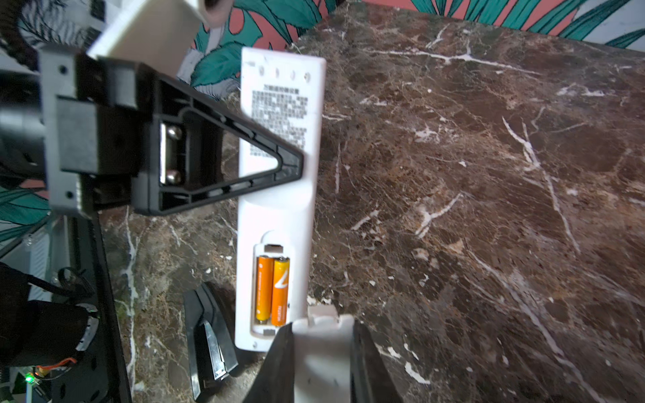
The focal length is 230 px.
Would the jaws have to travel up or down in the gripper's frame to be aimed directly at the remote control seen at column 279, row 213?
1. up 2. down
1
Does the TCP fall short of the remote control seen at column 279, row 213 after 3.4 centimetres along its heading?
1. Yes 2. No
1
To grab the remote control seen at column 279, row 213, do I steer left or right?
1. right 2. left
2
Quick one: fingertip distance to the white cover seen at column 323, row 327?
0.011 metres
